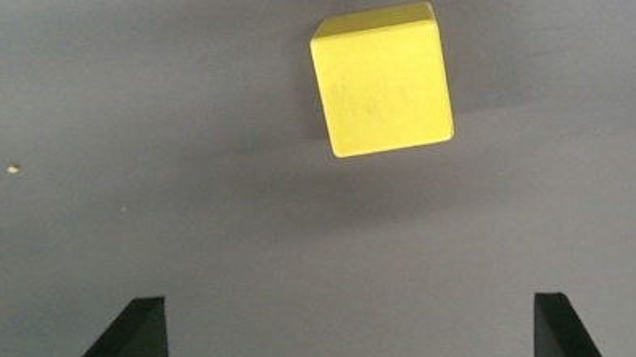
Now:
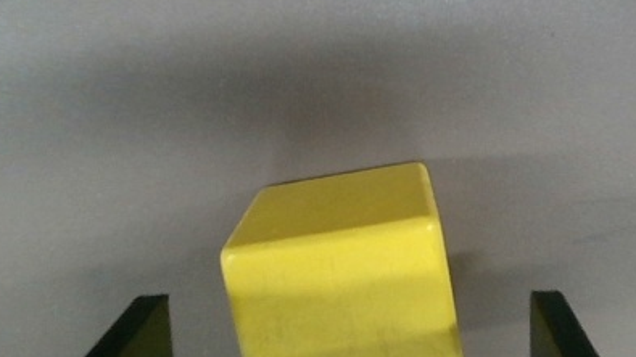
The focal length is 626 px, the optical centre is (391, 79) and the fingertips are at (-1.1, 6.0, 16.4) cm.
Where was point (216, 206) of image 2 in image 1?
[295, 29]
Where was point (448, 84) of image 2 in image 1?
out of view
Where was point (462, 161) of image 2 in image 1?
[455, 1]
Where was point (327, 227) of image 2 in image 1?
[371, 28]
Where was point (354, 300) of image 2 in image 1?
[387, 69]
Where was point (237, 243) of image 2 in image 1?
[319, 36]
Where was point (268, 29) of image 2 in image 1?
out of view
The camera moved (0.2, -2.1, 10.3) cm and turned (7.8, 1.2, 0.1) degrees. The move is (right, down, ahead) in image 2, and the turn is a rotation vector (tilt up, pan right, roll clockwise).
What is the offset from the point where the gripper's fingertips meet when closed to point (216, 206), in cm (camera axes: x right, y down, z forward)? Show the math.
In image 1: (295, 29)
Lens distortion: small
With the camera's turn undone = (295, 29) rotated by (-7.8, -1.2, -0.1) degrees = (282, 115)
Disparity in y = 115 - 206 = -91 px
Pixels from centre = 115 - 79 = 36 px
Depth = (focal length × move down - pixels from centre × move ahead) / disparity = (626 × (-2.1) - 36 × 10.3) / (-91) = (-1314.6 - 370.8) / (-91) = -1685.4 / (-91) = 18.5 cm
Right of the camera = (x - centre x) × depth / focal length = (216 - 391) × 18.5 / 626 = -5.2 cm
Down from the camera = (y - centre y) × depth / focal length = (206 - 79) × 18.5 / 626 = 3.8 cm
From the fingertips = (right, down, depth) - fingertips = (-5.2, 3.8, 18.5) - (-1.1, 6.0, 16.4) = (-4.1, -2.2, 2.1) cm
Is that point where the fingertips would close? no
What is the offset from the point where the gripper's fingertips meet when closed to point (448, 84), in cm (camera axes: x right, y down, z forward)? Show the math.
In image 1: out of view, so can't triangulate
Depth ≈ 18.0 cm
Right of the camera = (x - centre x) × depth / focal length = (448 - 391) × 18.0 / 626 = 1.6 cm
Down from the camera = (y - centre y) × depth / focal length = (84 - 79) × 18.0 / 626 = 0.1 cm
From the fingertips = (right, down, depth) - fingertips = (1.6, 0.1, 18.0) - (-1.1, 6.0, 16.4) = (2.7, -5.9, 1.6) cm
Is that point where the fingertips would close? no
